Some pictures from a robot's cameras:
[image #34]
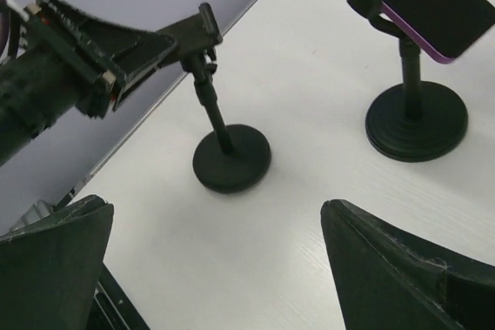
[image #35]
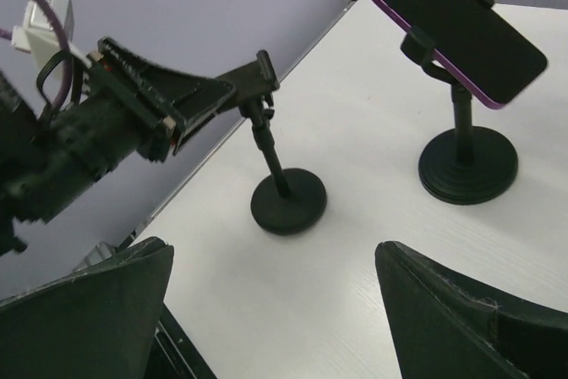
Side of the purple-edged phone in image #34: right.
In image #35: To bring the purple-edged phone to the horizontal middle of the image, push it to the left.
